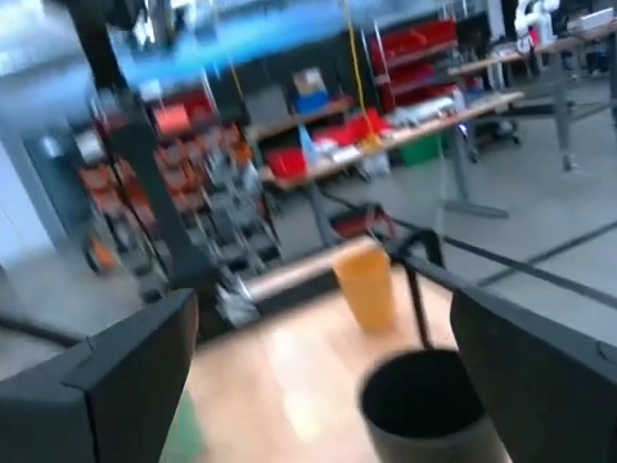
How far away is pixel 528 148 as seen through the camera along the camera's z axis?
165.64 inches

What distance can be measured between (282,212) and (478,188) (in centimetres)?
196.5

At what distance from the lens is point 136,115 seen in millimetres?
674

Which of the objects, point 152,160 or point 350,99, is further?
point 350,99

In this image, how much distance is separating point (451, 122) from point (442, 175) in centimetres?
172.1

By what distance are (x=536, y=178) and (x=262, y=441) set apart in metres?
3.545

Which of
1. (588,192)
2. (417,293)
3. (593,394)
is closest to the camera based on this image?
(593,394)

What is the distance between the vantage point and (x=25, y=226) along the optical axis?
4.488 metres

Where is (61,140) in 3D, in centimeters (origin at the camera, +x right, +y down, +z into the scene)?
(-269.1, -98.7, 433.9)

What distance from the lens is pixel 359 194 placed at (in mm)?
4589

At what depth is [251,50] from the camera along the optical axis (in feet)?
14.362

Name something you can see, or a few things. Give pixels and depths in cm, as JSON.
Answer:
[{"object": "cup", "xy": [423, 399], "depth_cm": 26.0}]

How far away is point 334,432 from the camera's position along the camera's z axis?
448 mm

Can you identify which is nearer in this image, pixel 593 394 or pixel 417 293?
pixel 593 394

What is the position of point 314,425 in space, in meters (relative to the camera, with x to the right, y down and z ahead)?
(0.006, 0.219, 0.468)

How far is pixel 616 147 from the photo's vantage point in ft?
11.609

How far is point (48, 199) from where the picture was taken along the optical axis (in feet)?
14.793

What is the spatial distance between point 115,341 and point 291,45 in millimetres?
4819
